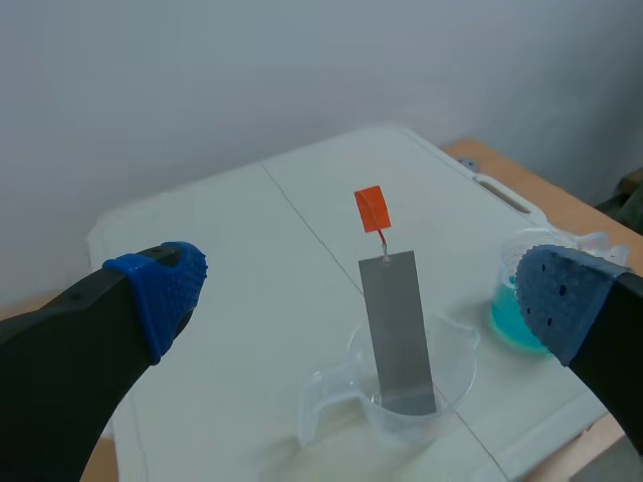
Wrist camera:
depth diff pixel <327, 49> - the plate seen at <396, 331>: 30.4 centimetres
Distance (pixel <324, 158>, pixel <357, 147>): 6.3 centimetres
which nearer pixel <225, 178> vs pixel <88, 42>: pixel <88, 42>
